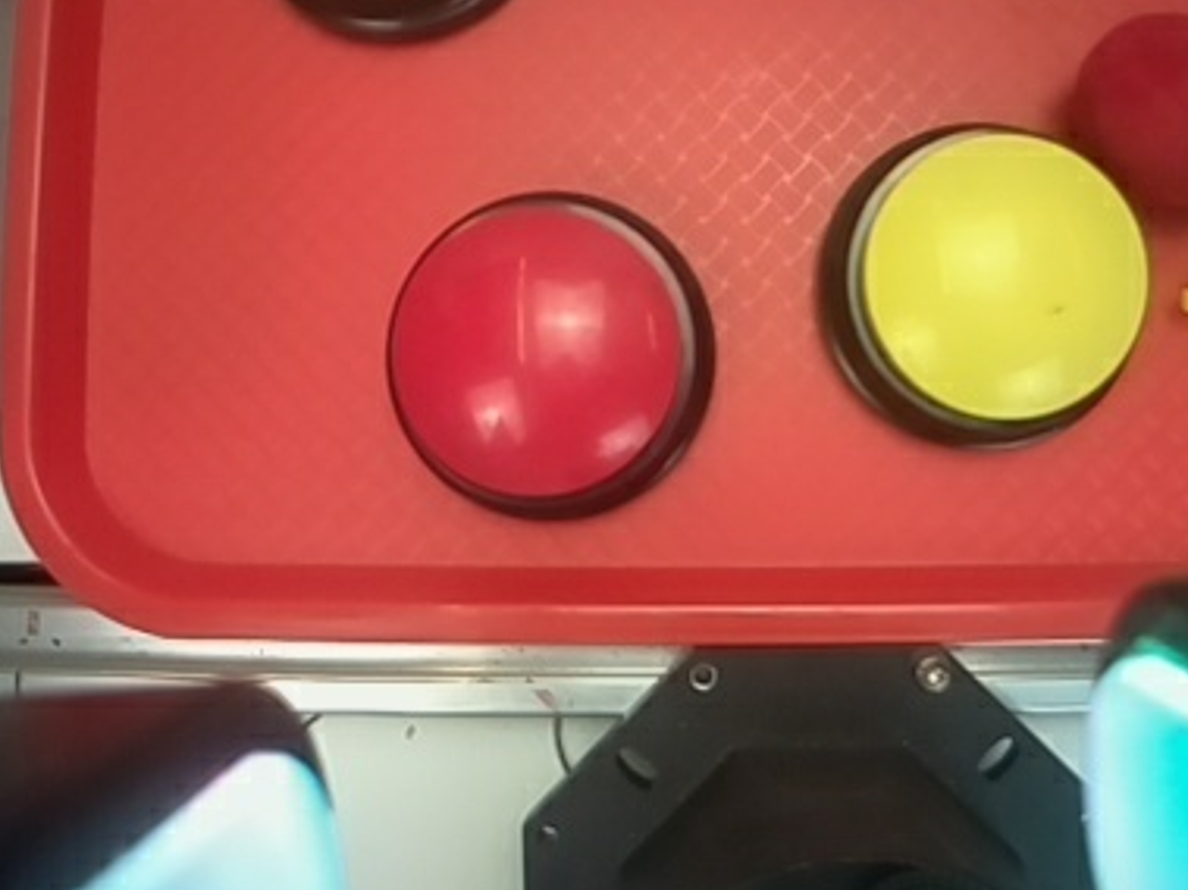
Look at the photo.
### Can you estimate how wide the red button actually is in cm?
7.7 centimeters

